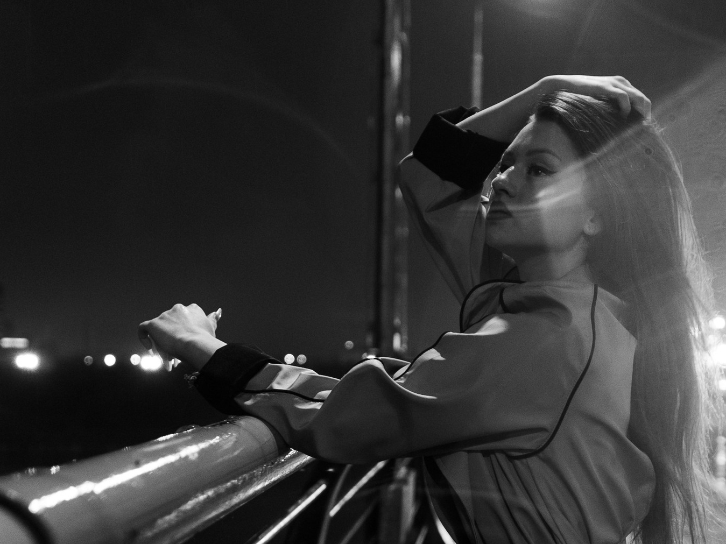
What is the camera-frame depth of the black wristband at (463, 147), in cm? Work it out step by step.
Opposite edges: (426, 124), (493, 167)
Physical span parallel to the image plane ~ 11.2 cm
Span in the image = sqrt((493 - 426)**2 + (167 - 124)**2) = 80 px
Focal length ~ 1380 px
Distance = focal length * physical span / span in the image = 1380 * 11.2 / 80 = 193.2 cm
